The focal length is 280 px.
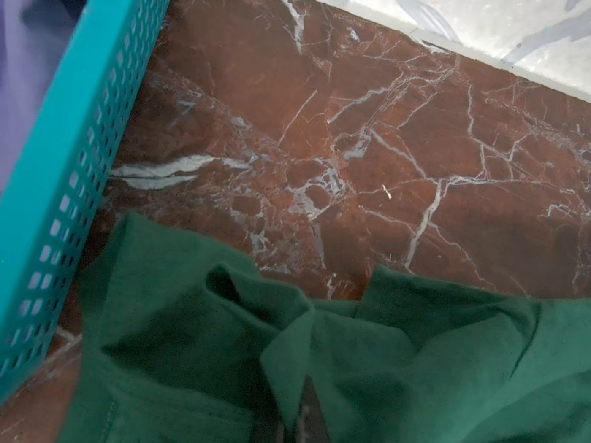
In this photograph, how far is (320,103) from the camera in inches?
9.43

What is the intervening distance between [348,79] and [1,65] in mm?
224

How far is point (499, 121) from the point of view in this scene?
281 millimetres

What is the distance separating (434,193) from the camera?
9.60 inches

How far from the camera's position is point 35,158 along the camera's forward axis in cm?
9.1

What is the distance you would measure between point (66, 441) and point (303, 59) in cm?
28.9

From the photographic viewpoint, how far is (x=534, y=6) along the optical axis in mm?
282

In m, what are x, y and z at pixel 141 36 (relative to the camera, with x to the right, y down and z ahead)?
(-0.093, -0.104, 0.173)

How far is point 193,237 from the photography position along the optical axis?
0.177m

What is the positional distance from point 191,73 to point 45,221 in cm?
16.7

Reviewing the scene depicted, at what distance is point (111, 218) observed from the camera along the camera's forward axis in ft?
0.595

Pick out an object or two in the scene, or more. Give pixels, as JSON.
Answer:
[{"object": "turquoise basket", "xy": [62, 199]}]

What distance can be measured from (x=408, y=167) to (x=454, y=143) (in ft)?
0.185

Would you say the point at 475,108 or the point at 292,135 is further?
the point at 475,108

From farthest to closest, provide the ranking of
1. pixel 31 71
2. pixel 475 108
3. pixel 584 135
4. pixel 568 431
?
pixel 584 135, pixel 475 108, pixel 568 431, pixel 31 71

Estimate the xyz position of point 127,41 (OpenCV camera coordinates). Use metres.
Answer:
(-0.088, -0.087, 0.150)

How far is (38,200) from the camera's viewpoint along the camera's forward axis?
8.9 cm

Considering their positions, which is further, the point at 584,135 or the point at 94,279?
the point at 584,135
